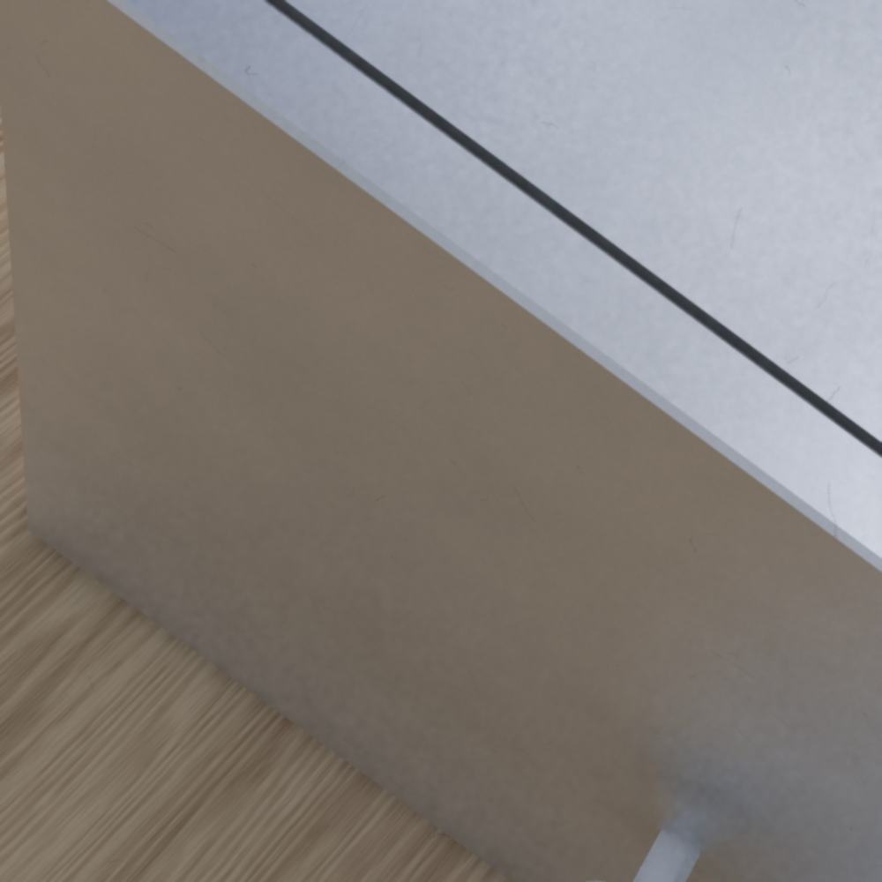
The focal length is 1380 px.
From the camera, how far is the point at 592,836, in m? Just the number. 0.348
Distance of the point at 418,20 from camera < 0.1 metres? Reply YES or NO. NO
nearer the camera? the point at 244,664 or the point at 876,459 point at 876,459
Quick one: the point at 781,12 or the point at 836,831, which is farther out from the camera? point at 836,831
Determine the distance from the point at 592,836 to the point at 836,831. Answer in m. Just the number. 0.106
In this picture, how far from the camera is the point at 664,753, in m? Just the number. 0.271
